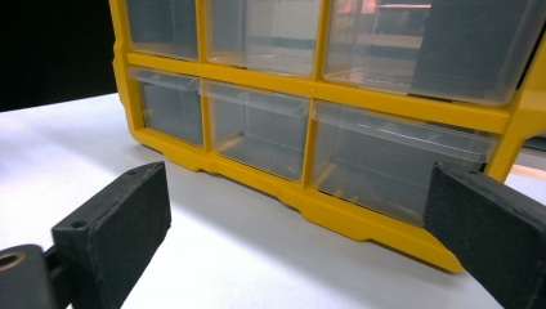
Out of the spot at pixel <161, 70> and the spot at pixel <441, 66>, closest to the camera is the spot at pixel <441, 66>.
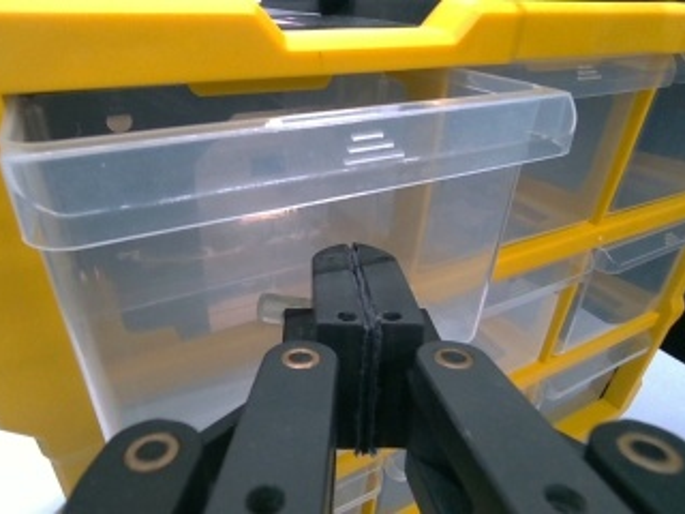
Out of the spot at pixel <354, 65> and the spot at pixel <311, 371>, closest to the camera is the spot at pixel <311, 371>.
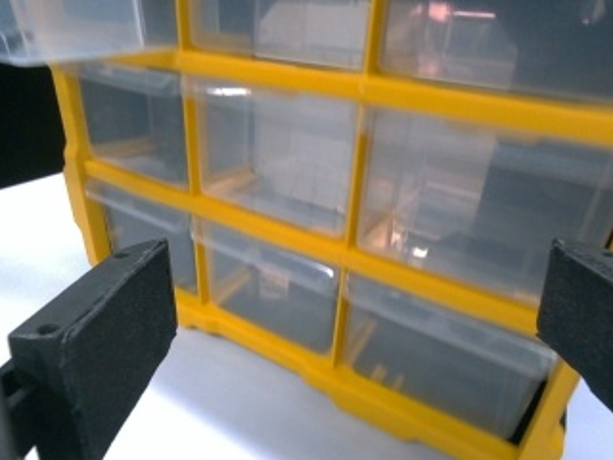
Out of the spot at pixel <261, 29> and the spot at pixel <64, 206>, closest to the camera is the spot at pixel <261, 29>.
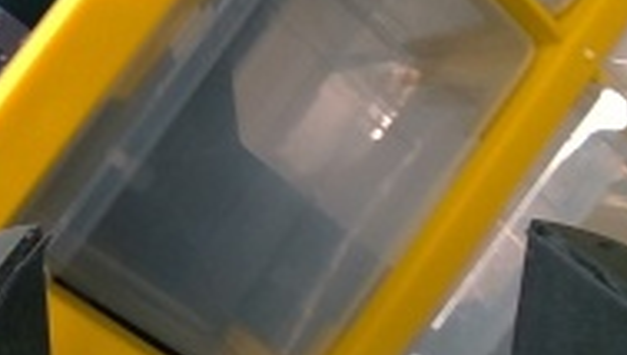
Out of the spot at pixel <552, 253> and the spot at pixel <24, 154>, closest to the camera is the spot at pixel <552, 253>.
